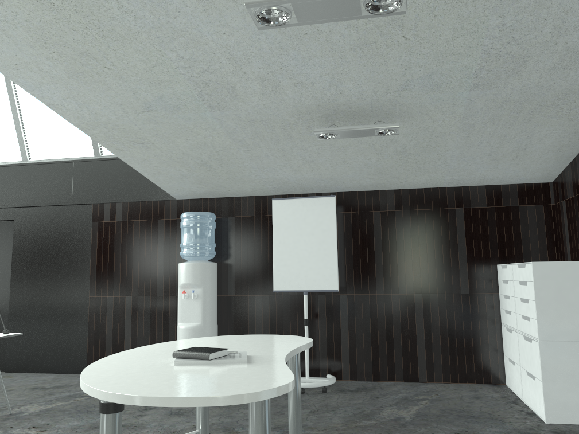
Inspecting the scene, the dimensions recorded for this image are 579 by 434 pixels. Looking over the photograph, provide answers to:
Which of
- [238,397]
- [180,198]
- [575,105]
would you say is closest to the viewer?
[238,397]

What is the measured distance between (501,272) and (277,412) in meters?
2.49

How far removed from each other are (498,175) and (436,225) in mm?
781

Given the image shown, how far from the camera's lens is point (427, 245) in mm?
5275

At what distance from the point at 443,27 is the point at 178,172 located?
9.87 ft

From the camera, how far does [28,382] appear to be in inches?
217

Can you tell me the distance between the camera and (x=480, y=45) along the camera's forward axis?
292 centimetres

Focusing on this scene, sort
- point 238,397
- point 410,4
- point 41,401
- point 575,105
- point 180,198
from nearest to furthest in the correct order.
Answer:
point 238,397 → point 410,4 → point 575,105 → point 41,401 → point 180,198

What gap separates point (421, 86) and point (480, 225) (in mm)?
2325

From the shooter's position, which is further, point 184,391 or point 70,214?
point 70,214

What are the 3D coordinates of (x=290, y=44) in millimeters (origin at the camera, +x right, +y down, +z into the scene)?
(3, -1000, 2942)

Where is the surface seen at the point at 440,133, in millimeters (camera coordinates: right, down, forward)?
(1204, -664, 4058)

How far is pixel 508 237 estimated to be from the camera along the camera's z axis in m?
5.13

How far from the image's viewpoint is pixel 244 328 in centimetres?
556

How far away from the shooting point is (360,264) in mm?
5382

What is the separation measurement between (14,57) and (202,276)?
109 inches

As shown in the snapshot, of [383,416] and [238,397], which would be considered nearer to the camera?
[238,397]

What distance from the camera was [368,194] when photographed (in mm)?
5461

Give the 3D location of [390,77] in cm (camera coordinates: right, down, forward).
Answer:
(65, -90, 326)

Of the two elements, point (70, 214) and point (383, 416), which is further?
point (70, 214)

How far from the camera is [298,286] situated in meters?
5.09

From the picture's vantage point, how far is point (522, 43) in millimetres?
2894

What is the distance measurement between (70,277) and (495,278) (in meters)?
4.75
